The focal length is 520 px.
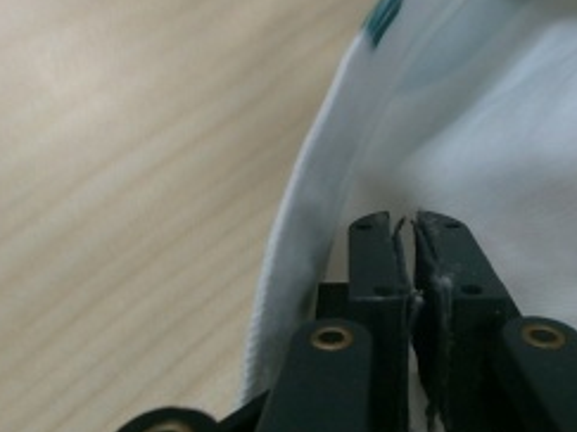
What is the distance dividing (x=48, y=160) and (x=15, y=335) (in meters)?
0.057

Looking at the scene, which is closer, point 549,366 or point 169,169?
point 549,366

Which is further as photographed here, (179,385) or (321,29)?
(321,29)

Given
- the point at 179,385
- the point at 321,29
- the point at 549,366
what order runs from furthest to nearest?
the point at 321,29 → the point at 179,385 → the point at 549,366

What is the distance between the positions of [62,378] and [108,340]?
0.044 feet

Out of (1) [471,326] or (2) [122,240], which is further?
(2) [122,240]

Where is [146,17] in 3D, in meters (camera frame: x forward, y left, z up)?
(0.200, 0.052, 0.074)

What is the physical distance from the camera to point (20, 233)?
0.162 meters

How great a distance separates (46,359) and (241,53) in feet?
0.371

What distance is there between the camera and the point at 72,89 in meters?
0.188

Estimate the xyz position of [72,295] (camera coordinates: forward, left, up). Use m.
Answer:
(0.149, 0.058, -0.022)

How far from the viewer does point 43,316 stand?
0.148m

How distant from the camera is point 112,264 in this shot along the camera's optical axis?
15.2 centimetres

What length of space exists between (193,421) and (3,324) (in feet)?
0.356

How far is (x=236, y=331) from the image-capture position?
5.39 inches

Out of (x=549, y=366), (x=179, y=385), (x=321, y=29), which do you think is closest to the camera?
(x=549, y=366)

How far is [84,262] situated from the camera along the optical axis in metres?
0.154

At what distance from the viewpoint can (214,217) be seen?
6.07 inches

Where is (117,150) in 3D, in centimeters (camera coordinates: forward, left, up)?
(17.2, 5.3, 2.1)

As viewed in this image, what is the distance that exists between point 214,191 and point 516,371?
11.3 centimetres

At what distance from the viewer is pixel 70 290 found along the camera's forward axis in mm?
150

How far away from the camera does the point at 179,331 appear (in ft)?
0.457

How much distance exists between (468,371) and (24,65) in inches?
7.42
